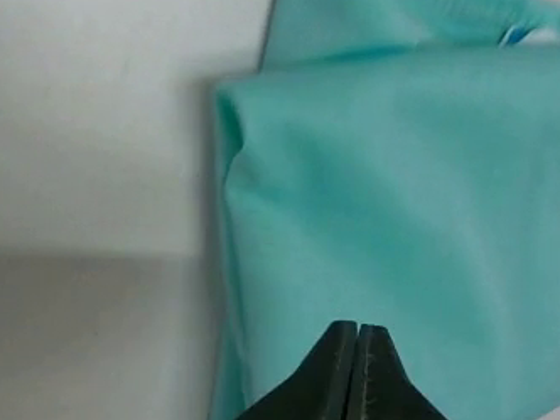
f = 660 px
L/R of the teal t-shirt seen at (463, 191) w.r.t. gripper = Right
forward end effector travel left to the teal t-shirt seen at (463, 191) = 0.083 m
